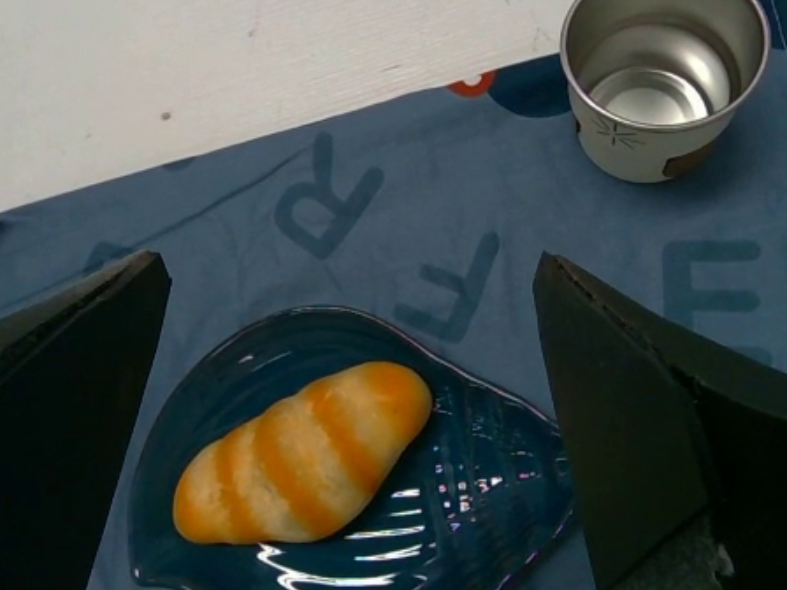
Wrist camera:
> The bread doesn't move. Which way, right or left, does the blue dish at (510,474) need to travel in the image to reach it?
left
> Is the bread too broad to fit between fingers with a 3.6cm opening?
yes
